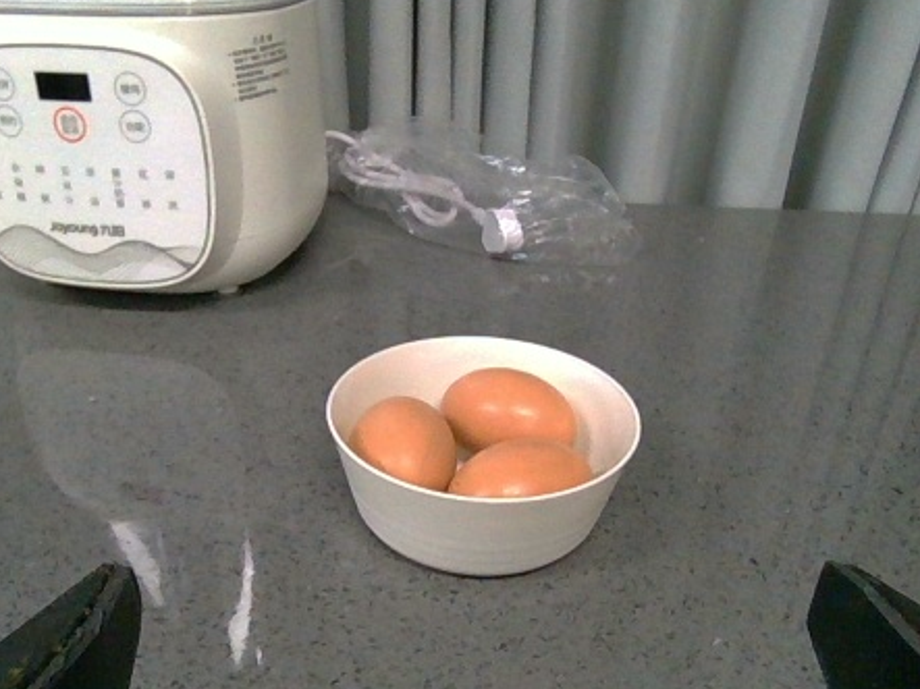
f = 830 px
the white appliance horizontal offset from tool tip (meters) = left: 0.142
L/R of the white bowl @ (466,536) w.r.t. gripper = right
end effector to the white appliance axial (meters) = 0.371
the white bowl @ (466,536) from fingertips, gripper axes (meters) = right: 0.017, down: 0.111, forward: 0.146
